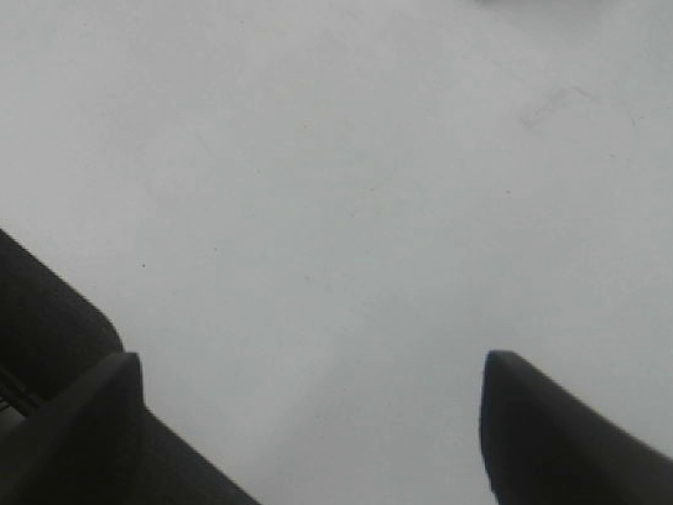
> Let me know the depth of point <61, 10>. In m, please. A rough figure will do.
about 0.37 metres
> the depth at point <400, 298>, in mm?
about 394 millimetres
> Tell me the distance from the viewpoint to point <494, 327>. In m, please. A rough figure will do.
about 0.40 metres
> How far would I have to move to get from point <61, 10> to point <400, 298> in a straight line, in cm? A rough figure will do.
about 28 centimetres
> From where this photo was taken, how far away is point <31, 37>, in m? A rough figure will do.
about 0.37 metres
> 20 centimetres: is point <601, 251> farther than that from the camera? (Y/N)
Y
